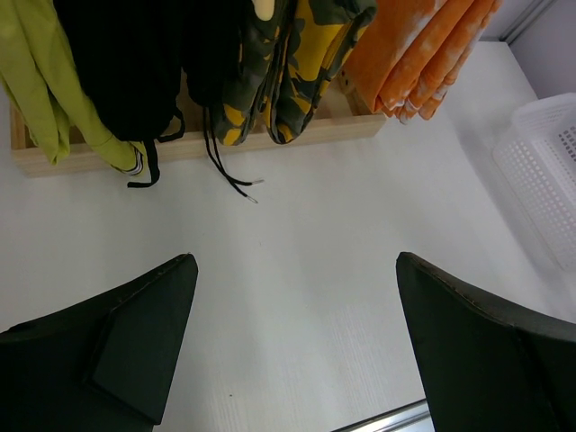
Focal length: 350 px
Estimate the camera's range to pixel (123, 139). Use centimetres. 35 centimetres
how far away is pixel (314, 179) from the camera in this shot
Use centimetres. 60 centimetres
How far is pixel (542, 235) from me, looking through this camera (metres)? 0.67 metres
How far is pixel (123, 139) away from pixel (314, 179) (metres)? 0.33 metres
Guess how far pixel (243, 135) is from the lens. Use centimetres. 48 centimetres
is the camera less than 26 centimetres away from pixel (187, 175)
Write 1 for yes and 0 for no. 0
